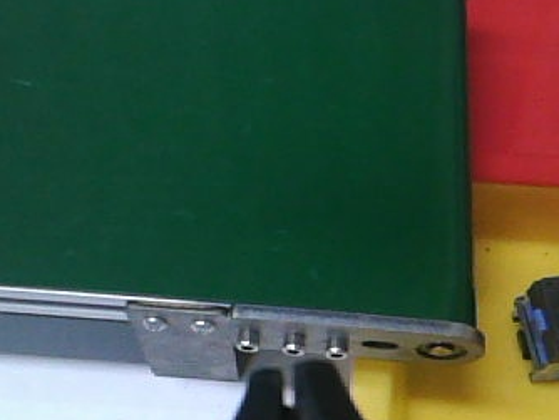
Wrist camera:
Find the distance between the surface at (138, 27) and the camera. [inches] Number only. 12.3
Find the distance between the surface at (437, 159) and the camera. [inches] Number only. 11.3
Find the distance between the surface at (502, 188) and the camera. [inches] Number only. 13.0
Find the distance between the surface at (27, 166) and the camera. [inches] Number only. 11.2
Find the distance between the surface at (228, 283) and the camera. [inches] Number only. 10.4
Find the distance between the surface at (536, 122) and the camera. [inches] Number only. 14.7
